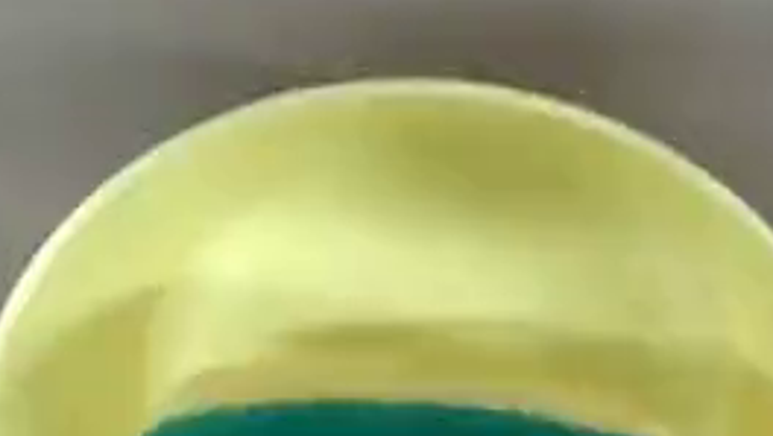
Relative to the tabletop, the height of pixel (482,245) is 1.0 inches.
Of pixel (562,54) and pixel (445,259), pixel (562,54) is lower.
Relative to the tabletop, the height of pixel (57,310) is 1.4 inches.
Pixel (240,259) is 1.0 inches above the tabletop.
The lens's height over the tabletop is 6.7 inches.
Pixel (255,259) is 1.0 inches above the tabletop.
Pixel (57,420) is 1.3 inches above the tabletop.
